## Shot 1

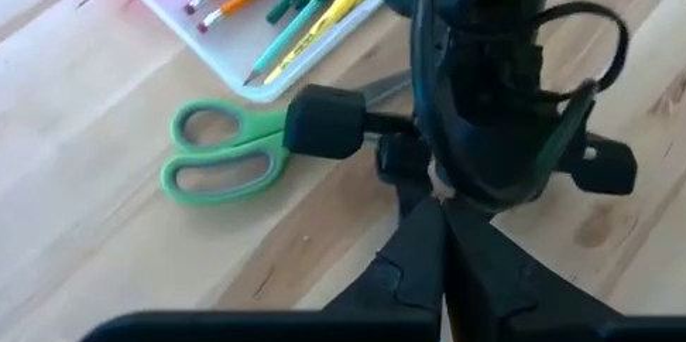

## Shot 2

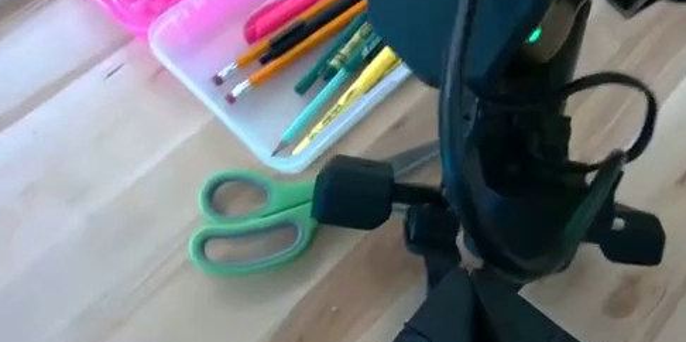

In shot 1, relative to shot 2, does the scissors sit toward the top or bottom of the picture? top
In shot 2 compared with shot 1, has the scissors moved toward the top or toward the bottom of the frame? toward the bottom
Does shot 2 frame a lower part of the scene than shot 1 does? no
